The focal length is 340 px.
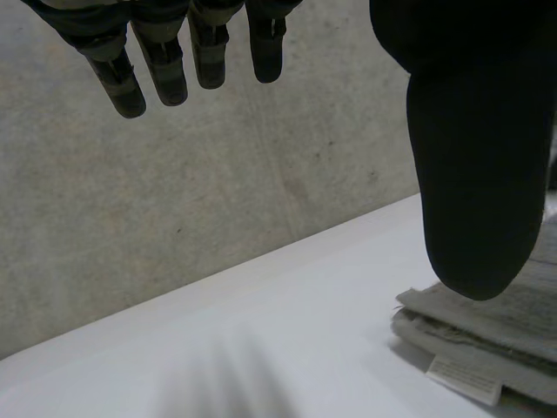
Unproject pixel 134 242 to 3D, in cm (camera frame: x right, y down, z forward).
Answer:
(-25.4, 5.4, 59.8)

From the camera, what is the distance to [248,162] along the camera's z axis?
656 millimetres

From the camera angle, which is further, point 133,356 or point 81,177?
point 81,177

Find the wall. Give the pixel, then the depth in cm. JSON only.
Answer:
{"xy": [218, 200], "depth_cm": 64.1}

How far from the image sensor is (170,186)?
2.009 ft

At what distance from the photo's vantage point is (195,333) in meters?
0.410

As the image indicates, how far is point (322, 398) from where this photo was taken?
0.789 feet

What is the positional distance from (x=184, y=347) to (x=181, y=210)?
0.964 ft

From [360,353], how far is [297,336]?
0.074m

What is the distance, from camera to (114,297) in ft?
1.940

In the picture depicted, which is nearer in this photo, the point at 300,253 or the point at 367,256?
the point at 367,256

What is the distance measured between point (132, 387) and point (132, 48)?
528 millimetres

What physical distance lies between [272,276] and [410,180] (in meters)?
0.435

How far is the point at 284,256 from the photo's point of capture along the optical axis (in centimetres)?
61.0

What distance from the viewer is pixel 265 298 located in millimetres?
448

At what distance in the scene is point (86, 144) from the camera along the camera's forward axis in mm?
567

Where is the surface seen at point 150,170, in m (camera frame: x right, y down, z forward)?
(-0.226, -0.073, 0.601)
